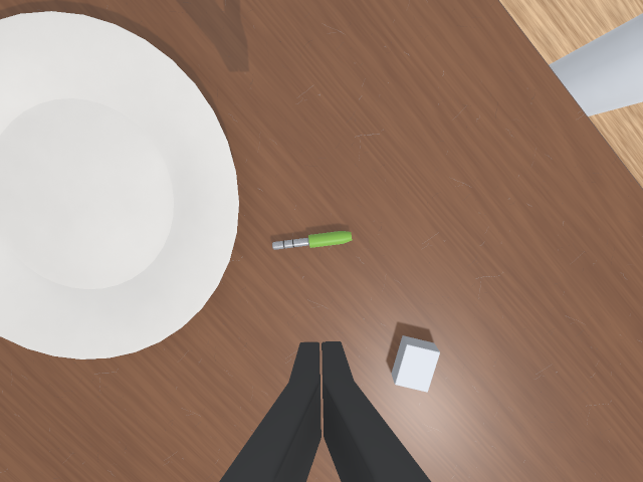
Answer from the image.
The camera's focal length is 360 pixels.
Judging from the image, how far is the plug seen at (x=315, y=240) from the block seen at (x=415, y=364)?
0.128 metres.
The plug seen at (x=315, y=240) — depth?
0.280 metres.
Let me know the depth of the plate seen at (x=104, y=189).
0.284 metres.
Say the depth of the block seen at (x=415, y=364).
0.287 metres.
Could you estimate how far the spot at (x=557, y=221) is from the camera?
0.284 metres.
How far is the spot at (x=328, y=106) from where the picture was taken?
0.274 metres.
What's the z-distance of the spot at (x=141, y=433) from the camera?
0.322 metres.
